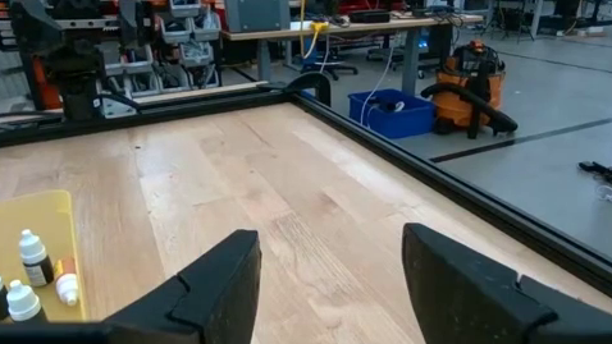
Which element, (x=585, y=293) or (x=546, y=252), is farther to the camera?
(x=546, y=252)

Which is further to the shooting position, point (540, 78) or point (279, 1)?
point (540, 78)

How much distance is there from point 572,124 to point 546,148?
0.504 meters

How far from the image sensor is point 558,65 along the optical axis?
4396 millimetres

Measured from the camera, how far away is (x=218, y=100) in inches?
29.56

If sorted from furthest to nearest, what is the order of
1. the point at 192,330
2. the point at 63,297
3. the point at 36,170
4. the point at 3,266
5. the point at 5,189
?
the point at 36,170 → the point at 5,189 → the point at 3,266 → the point at 63,297 → the point at 192,330

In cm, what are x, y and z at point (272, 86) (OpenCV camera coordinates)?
(-6.8, -17.0, 82.0)

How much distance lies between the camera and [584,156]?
2.448m

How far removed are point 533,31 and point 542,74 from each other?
1114 mm

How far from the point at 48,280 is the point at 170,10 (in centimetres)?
208.3

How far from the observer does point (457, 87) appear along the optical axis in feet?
8.812

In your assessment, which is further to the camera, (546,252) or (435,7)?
(435,7)

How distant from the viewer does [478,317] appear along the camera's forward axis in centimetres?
7.3

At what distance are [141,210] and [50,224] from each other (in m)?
0.106

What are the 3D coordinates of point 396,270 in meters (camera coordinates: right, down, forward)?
(0.073, 0.080, 0.342)

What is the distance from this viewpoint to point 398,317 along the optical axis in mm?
294

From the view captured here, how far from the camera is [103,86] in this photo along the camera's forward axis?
0.678m

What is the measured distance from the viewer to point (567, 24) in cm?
473.6

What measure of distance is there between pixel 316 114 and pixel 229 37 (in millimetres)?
1633

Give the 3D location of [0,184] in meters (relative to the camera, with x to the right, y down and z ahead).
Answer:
(-0.376, 0.016, 0.493)

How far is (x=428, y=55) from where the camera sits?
12.366 feet

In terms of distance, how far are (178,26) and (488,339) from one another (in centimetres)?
239.0

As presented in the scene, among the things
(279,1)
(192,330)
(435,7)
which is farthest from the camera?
(435,7)
